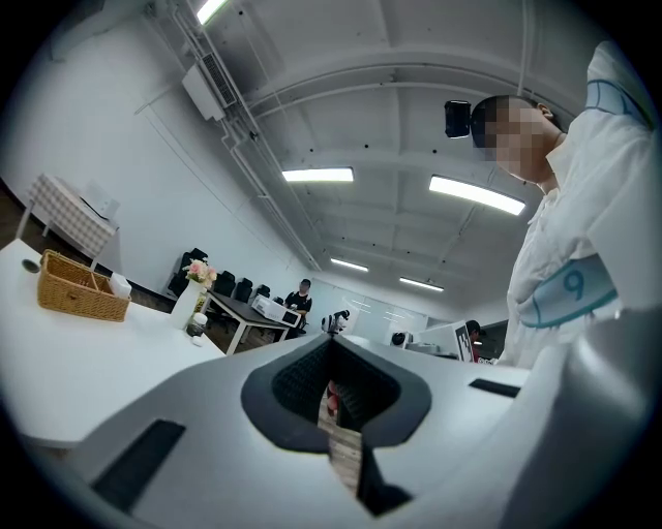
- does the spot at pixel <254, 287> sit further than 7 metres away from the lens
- No.
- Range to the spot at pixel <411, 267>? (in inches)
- 191.0 inches.
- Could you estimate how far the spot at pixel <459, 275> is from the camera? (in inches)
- 152.8 inches.
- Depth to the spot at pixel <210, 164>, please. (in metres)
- 2.139 metres.
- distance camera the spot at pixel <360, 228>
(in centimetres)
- 438.4 centimetres.
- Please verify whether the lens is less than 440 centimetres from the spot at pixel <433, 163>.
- Yes.
